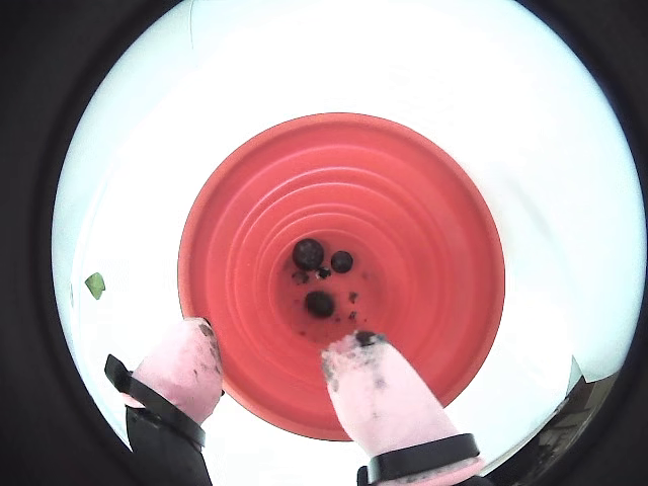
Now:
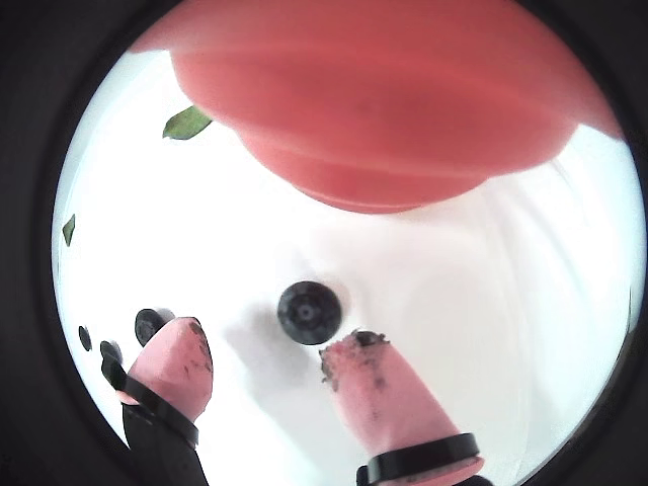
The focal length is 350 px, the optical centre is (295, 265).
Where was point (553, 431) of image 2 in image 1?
out of view
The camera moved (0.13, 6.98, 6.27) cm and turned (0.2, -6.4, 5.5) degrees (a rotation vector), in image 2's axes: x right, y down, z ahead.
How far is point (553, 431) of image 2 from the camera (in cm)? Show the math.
Same point in image 1: out of view, so can't triangulate
Depth by eye ≈ 12.0 cm
